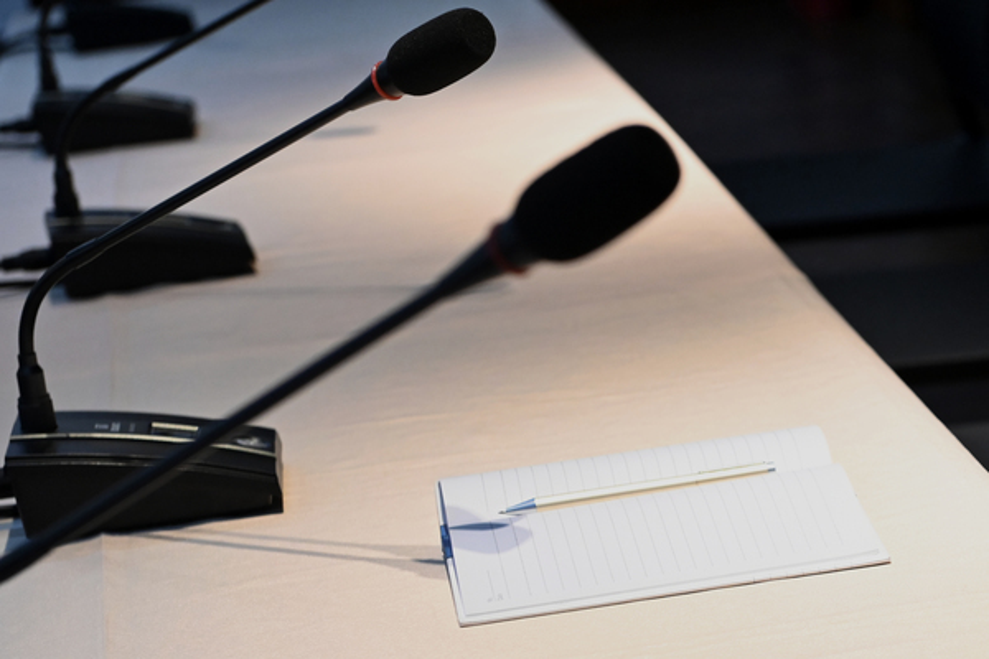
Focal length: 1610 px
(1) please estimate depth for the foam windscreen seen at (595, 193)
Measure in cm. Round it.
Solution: Maybe 58 cm.
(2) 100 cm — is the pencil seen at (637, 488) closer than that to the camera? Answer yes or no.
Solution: yes
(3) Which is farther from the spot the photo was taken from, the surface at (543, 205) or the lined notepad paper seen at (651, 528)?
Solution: Looks like the lined notepad paper seen at (651, 528).
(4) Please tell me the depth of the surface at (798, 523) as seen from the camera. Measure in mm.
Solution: Close to 763 mm.
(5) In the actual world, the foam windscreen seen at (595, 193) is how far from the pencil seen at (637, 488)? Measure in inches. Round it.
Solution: They're about 10 in apart.
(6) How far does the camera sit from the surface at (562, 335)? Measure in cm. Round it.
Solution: Maybe 100 cm.
